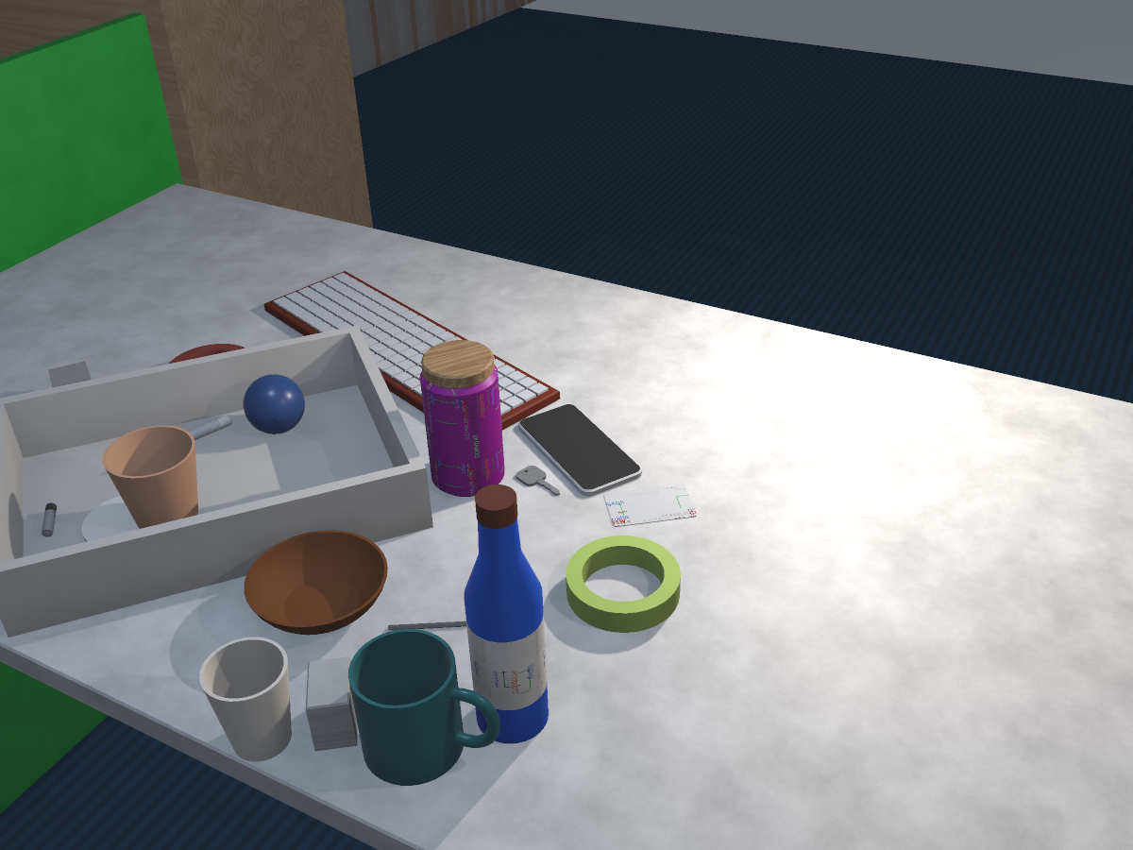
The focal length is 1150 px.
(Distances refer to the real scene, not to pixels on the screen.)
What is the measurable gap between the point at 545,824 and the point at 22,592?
1.698 ft

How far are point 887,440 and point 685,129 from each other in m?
3.310

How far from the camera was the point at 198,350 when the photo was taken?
55.52 inches

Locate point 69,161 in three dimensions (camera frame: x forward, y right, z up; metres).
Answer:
(1.705, -0.734, 0.388)

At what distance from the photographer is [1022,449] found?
124.4cm

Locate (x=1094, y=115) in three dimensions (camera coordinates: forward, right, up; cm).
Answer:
(438.4, 200.6, 117.4)

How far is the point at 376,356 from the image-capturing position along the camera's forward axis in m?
1.402

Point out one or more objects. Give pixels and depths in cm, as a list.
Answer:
- mug (419, 726): 86.9 cm
- cup (160, 488): 111.1 cm

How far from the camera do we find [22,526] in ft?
3.837

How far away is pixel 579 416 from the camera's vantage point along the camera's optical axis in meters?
1.301

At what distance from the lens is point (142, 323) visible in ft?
4.982

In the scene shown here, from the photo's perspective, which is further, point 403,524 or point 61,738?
point 61,738

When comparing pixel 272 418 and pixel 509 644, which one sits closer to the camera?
pixel 509 644

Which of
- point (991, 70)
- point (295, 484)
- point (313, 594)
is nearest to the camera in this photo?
point (313, 594)

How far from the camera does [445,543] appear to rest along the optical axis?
1.141m

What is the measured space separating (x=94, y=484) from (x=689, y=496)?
2.067 ft

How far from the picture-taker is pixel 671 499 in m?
1.188

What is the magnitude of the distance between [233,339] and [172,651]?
55.1 cm
